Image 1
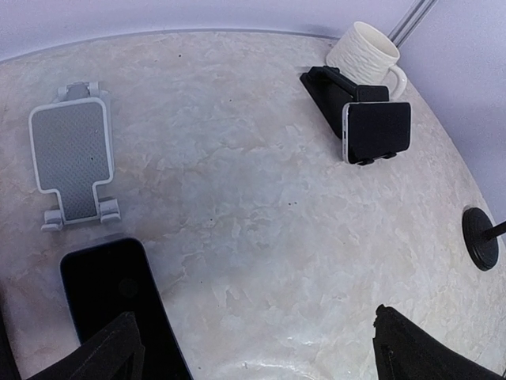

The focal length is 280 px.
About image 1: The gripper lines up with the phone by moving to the right.
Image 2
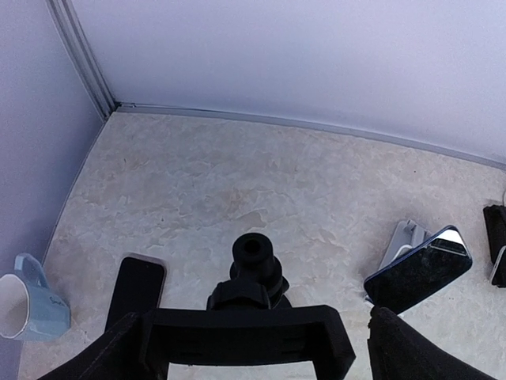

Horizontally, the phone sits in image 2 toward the right.
